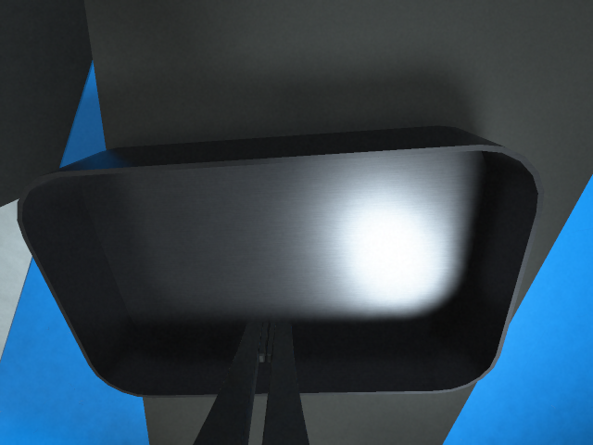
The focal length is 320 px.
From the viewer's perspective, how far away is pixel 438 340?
234mm

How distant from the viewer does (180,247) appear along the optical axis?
217 mm

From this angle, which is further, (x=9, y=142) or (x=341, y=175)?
(x=9, y=142)

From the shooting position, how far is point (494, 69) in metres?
0.166

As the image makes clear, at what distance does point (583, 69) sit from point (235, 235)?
0.215 m

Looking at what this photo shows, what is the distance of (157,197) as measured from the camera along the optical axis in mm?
201

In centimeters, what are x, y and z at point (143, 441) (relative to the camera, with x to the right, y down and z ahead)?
(-16.0, 22.9, 32.9)

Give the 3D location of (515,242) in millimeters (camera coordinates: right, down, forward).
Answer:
(114, 10, 164)

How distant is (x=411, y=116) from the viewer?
0.582 ft

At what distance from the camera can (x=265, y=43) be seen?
164 millimetres

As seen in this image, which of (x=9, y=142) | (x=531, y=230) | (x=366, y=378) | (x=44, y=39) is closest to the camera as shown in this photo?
(x=531, y=230)

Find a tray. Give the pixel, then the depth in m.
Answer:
(290, 251), 0.216 m

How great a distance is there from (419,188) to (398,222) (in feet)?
0.082

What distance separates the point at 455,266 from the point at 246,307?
152 mm

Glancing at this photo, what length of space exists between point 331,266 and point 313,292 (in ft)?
0.084

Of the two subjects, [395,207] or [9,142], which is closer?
[395,207]

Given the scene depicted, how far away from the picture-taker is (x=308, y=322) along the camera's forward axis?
24.3 centimetres

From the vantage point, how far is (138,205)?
0.204m
